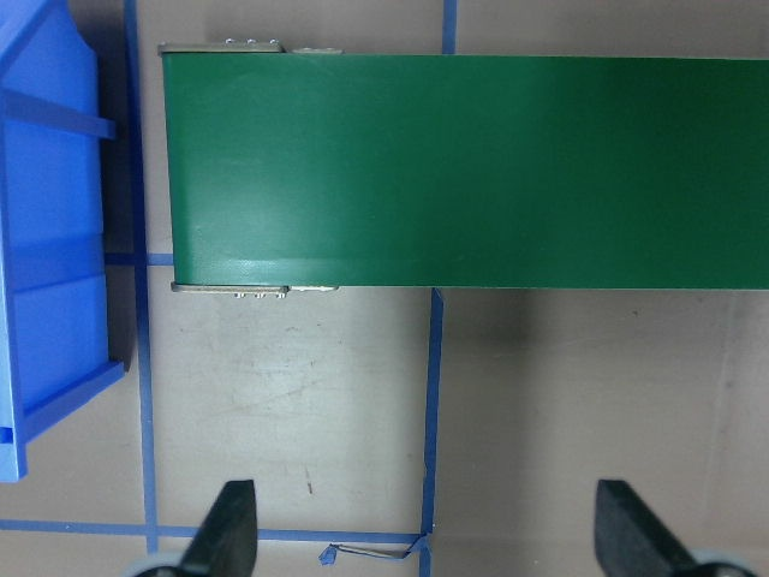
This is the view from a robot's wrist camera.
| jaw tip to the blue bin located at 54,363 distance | 32cm |
